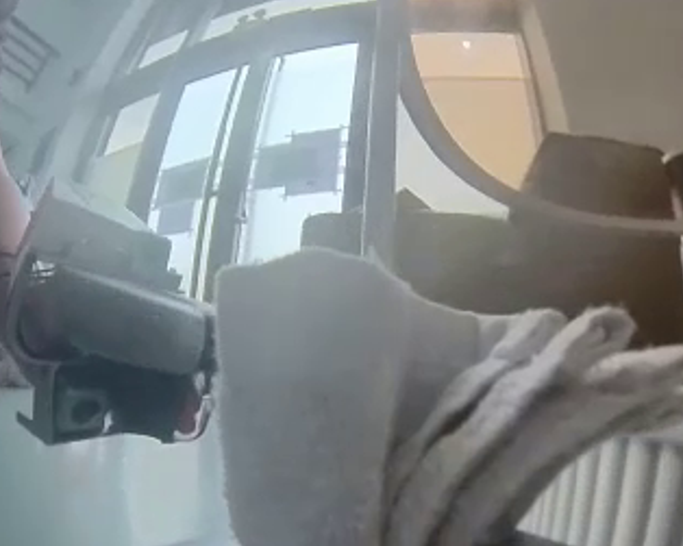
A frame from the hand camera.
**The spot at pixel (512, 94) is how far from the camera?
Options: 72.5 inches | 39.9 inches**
72.5 inches

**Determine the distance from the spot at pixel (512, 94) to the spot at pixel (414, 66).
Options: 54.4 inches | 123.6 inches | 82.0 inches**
82.0 inches

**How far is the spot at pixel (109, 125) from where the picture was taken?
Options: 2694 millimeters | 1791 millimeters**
2694 millimeters

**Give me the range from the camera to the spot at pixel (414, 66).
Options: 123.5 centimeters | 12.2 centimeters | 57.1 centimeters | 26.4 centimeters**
26.4 centimeters

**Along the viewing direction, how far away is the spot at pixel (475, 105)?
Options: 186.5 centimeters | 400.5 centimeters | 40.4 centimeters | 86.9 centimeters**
186.5 centimeters

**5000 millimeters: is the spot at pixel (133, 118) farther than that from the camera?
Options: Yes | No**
No

